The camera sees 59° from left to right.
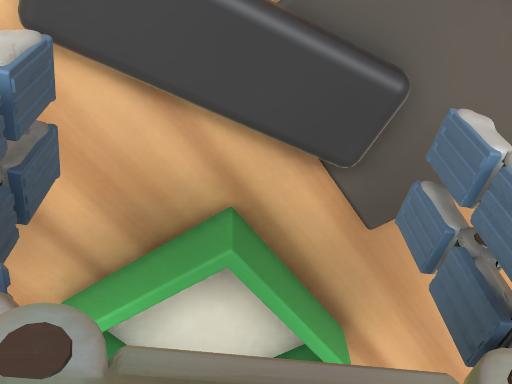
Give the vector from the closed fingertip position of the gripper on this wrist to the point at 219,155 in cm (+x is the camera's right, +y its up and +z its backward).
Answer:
(-1.5, 0.1, -7.1)

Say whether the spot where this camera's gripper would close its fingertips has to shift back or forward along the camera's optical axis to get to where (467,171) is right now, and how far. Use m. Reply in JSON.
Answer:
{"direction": "back", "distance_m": 0.019}

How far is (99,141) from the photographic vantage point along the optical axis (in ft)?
0.696

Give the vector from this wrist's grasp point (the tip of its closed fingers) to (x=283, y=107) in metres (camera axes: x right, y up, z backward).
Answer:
(0.013, 0.018, -0.035)

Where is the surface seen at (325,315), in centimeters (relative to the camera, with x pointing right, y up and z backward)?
(4.3, -7.7, -28.1)

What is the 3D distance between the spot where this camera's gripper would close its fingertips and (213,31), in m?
0.047

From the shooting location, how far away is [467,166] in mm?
130

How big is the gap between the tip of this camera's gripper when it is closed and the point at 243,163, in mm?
75

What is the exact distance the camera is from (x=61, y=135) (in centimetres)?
20.9

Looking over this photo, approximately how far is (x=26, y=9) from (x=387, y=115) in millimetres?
142

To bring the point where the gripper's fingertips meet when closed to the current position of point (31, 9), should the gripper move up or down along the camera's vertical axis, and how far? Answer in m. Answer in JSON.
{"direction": "up", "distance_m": 0.048}

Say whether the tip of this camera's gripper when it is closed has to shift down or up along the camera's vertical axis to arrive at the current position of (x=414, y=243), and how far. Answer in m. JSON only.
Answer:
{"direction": "down", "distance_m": 0.034}

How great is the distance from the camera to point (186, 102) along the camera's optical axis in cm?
20.2

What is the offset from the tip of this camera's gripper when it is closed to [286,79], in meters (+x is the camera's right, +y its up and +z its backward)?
(0.014, 0.027, -0.027)

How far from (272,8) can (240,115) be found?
4.3cm

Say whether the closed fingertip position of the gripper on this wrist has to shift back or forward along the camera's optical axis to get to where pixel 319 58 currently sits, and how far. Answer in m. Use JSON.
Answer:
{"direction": "forward", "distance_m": 0.022}

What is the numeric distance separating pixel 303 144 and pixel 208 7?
6.8 centimetres

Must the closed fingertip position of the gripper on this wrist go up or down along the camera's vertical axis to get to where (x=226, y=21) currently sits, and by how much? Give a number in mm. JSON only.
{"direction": "up", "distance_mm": 45}

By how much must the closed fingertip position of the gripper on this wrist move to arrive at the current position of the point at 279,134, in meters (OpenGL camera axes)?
(0.012, 0.008, -0.043)

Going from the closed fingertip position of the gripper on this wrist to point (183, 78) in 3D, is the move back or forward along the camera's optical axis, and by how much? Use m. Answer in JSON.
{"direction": "forward", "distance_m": 0.027}
